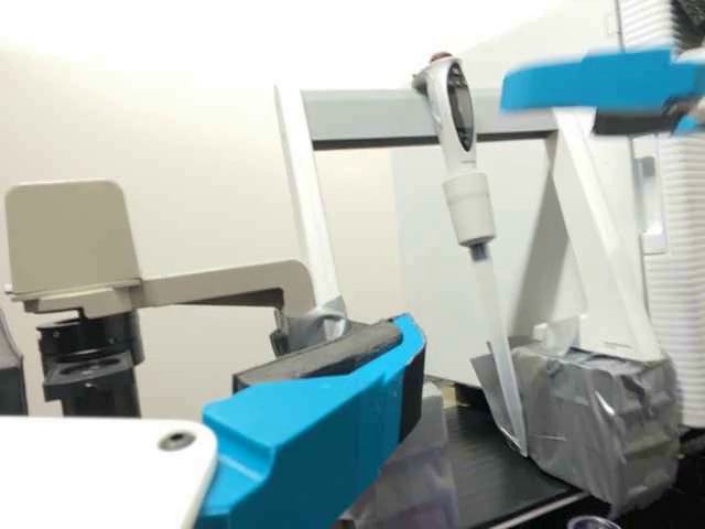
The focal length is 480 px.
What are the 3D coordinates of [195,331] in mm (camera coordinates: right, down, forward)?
(-364, 154, 1120)

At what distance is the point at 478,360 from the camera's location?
0.567m

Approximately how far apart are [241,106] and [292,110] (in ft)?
2.491

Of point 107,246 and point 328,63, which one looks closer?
point 107,246

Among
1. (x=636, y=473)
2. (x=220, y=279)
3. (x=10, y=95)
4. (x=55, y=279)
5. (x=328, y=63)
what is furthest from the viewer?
(x=328, y=63)

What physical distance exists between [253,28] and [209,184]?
37.9 cm

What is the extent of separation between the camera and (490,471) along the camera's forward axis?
498mm

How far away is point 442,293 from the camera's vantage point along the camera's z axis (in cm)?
68.7

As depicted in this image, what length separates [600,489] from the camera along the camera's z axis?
42.0cm

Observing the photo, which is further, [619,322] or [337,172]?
[337,172]

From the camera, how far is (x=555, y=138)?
0.492 meters

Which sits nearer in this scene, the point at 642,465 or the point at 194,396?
the point at 642,465

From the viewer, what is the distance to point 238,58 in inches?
43.45

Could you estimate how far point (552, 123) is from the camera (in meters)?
0.489

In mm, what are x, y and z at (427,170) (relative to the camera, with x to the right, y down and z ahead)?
(107, -135, 686)

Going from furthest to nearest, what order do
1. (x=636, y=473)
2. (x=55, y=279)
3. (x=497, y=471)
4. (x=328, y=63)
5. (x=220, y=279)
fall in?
(x=328, y=63)
(x=497, y=471)
(x=636, y=473)
(x=220, y=279)
(x=55, y=279)

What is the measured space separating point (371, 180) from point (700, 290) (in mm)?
866

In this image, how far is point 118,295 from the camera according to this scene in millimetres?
309

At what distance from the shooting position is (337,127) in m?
0.422

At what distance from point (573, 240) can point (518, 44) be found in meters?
0.238

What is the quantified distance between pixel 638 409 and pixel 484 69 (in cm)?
41.0

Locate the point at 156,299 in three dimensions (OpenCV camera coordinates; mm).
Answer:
(-131, 23, 323)

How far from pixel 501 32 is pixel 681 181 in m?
0.261
